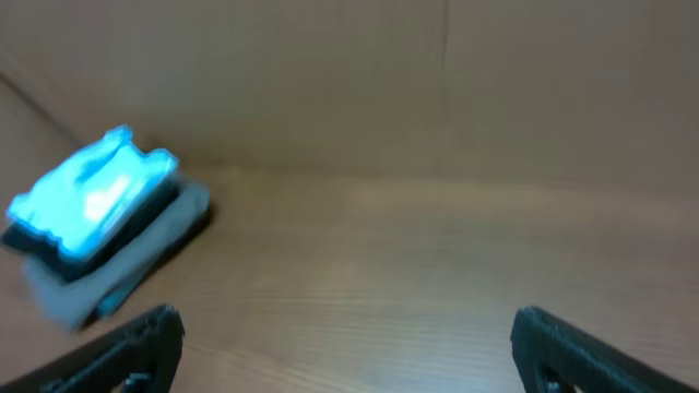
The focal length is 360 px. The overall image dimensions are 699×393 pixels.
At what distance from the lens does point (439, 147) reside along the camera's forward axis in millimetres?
607

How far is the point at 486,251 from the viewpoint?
1.760ft

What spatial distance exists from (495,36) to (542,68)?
0.257ft

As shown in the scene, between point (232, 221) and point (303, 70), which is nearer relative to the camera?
point (303, 70)

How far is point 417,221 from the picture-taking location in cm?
60.0

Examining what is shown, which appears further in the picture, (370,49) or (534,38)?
(370,49)

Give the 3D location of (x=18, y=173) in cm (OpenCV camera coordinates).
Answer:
(-76.2, -5.1, 81.4)

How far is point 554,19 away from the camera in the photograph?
1.383 feet

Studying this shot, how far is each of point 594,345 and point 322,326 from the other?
47.0 centimetres

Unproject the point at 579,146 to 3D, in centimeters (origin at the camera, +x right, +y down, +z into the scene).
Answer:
(35.5, -7.4, 53.6)

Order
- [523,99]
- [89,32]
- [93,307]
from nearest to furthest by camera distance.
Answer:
[523,99]
[93,307]
[89,32]

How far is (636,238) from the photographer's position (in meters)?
0.50

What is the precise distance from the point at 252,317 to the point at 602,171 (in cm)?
59.1

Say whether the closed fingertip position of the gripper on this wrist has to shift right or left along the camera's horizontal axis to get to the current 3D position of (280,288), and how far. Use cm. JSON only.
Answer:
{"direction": "left", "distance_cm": 10.5}

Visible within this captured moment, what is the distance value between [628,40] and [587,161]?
0.621 feet

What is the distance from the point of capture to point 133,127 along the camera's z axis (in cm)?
78.3

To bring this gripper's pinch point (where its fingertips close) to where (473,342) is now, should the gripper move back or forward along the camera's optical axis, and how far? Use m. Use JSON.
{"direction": "forward", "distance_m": 0.356}

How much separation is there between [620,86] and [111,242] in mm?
784

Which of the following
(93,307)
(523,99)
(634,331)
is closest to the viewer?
(634,331)

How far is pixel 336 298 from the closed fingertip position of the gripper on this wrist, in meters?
0.45

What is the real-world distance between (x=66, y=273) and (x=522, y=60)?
0.75 m

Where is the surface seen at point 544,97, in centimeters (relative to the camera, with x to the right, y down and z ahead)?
(27.9, -13.7, 49.5)

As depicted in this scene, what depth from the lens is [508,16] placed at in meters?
0.43

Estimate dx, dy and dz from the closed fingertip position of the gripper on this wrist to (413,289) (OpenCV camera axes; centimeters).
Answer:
(9.8, 10.4, 42.2)

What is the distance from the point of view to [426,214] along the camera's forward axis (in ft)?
1.99

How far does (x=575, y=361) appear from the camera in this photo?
7.0 centimetres

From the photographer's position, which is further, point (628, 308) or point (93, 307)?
point (93, 307)
